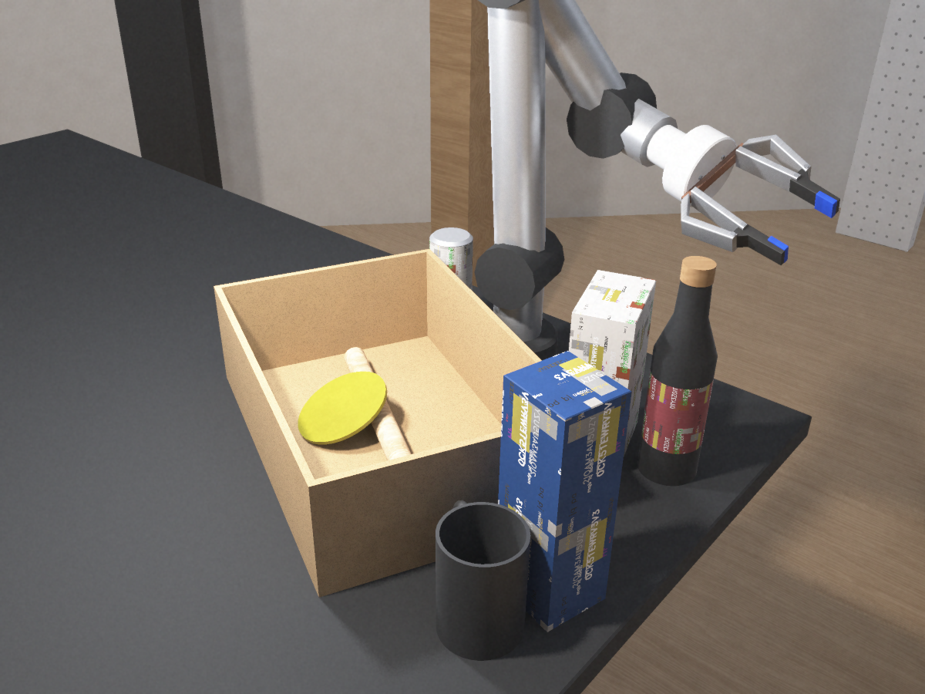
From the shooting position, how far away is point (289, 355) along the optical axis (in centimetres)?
107.8

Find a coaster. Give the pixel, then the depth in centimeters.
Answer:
(342,408), 96.3 centimeters

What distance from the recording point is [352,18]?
317.4 cm

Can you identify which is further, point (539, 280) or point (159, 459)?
point (539, 280)

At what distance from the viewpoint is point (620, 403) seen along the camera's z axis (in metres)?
0.660

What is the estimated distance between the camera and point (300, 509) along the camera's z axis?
0.764 m

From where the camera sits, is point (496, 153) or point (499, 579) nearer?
point (499, 579)

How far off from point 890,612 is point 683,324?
4.429 ft

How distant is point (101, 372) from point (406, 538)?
50.0cm

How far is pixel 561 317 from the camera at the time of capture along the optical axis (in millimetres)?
2926

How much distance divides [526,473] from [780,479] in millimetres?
1710

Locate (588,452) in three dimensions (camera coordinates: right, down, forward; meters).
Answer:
(0.093, 0.077, 0.662)

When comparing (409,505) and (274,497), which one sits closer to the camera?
(409,505)

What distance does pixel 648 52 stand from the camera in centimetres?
336.0

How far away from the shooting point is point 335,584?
0.768 metres

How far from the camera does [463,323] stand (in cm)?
102.5

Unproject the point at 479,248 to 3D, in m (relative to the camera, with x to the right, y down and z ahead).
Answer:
(0.043, -0.252, 2.315)

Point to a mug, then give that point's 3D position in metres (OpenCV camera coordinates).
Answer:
(478,591), at (0.012, 0.183, 0.674)

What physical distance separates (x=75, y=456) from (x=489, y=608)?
494 millimetres
